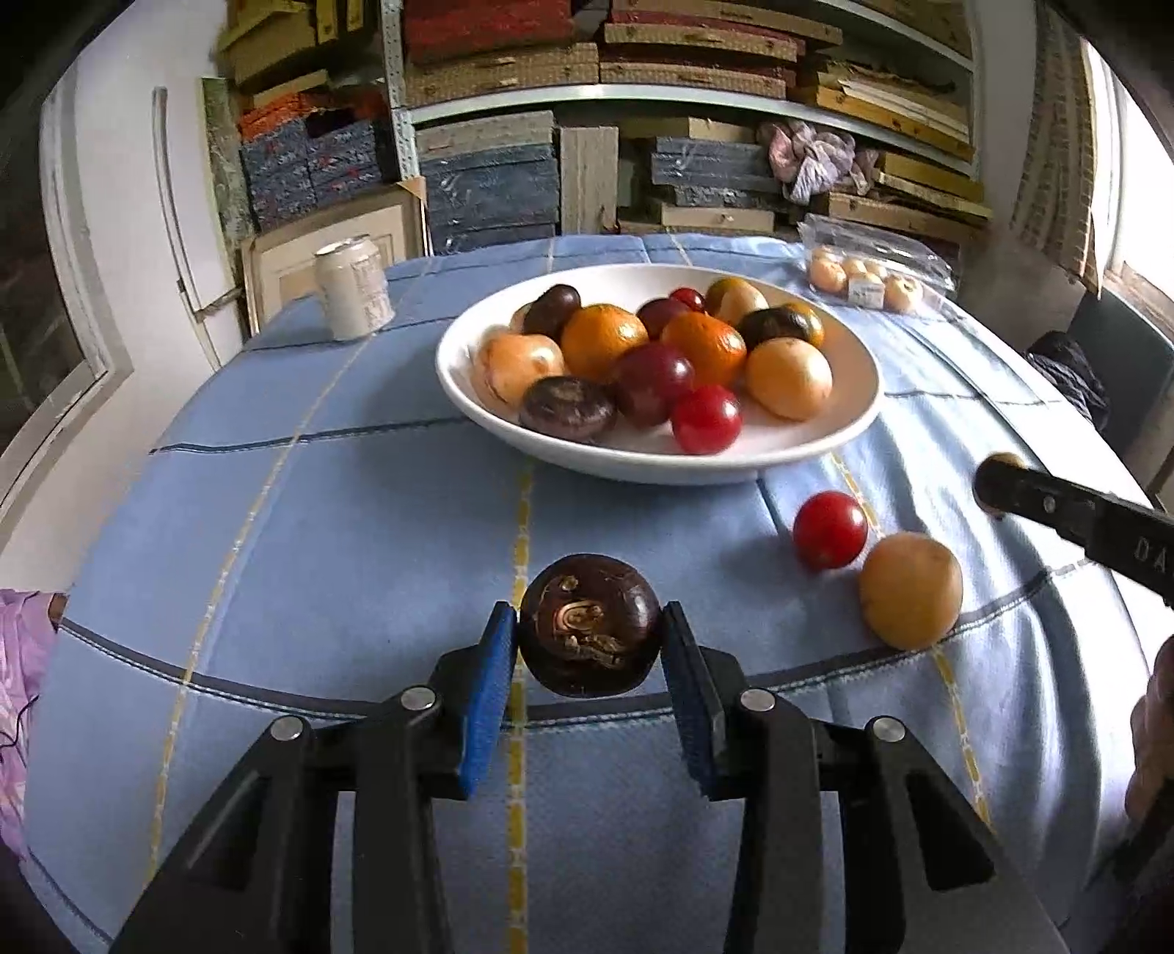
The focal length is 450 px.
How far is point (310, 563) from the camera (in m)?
0.18
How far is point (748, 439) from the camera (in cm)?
20.9
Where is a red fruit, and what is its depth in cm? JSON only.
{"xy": [829, 531], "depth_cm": 14.9}
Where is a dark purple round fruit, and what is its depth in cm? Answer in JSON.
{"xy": [654, 376], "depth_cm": 19.5}
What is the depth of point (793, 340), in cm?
20.8
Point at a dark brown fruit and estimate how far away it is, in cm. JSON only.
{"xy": [588, 637], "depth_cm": 11.1}
